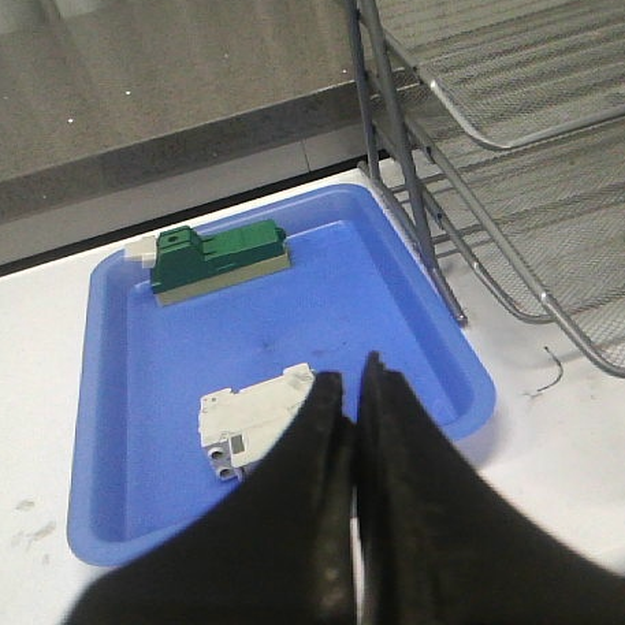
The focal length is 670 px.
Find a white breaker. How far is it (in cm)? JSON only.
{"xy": [244, 420], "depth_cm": 40.8}
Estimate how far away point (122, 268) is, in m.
0.596
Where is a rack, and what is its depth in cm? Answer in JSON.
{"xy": [554, 92], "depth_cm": 42.3}
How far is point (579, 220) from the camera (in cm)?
55.8
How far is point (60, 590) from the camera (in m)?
0.382
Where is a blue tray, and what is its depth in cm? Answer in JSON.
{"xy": [353, 296], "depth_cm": 53.9}
